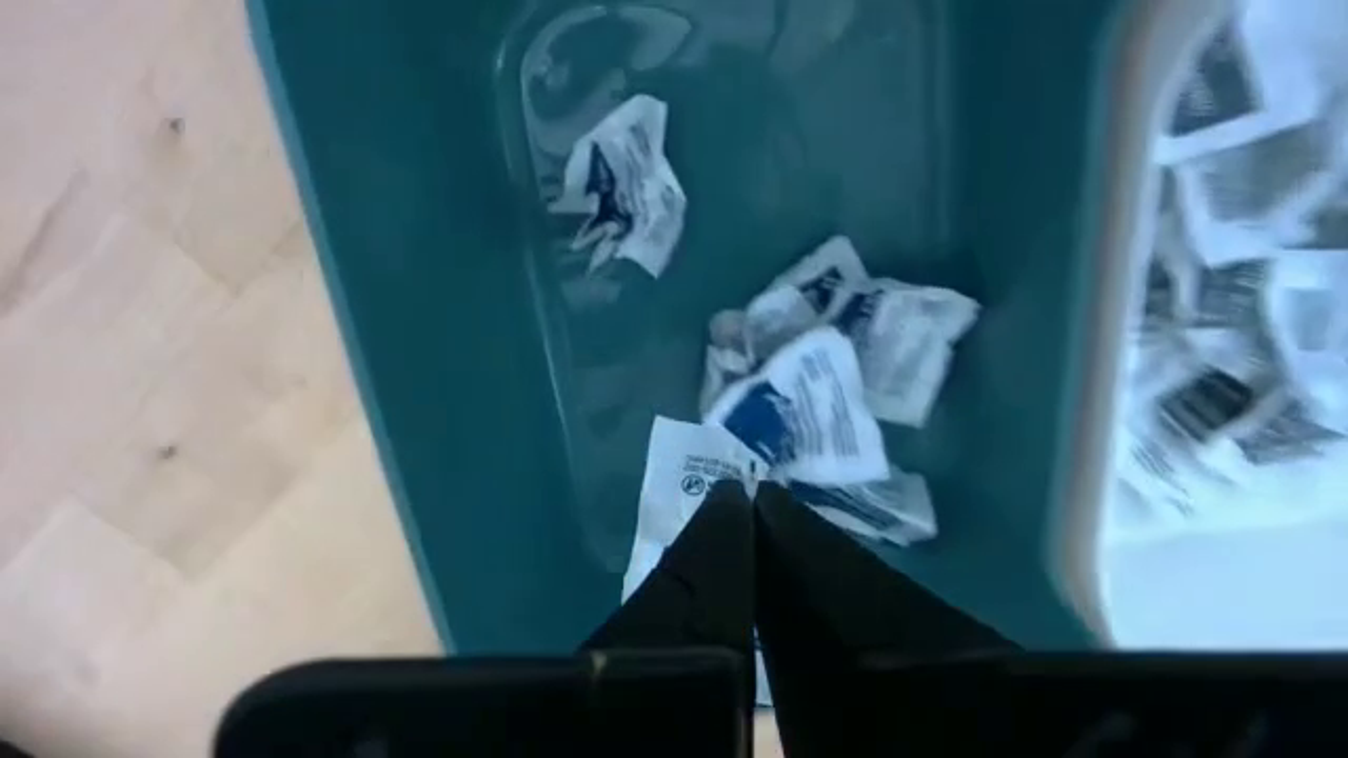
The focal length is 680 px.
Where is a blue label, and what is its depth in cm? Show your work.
Pixel: (755, 422)
Opposite edges: (739, 400), (792, 442)
Size in pixels = √((792 − 739)² + (442 − 400)²) = 68 px
True size ≈ 1.9 cm
Distance = focal length × true size ÷ size in pixels = 680 × 1.9 ÷ 68 = 19.0 cm
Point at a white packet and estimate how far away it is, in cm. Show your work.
Pixel: (620, 186)
Opposite edges: (613, 257), (628, 100)
Size in pixels = √((628 − 613)² + (257 − 100)²) = 158 px
True size ≈ 3.9 cm
Distance = focal length × true size ÷ size in pixels = 680 × 3.9 ÷ 158 = 16.8 cm
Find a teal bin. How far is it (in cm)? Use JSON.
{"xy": [887, 123], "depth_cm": 17.2}
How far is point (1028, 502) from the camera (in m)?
0.180
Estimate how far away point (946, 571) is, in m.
0.202
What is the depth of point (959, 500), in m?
0.203
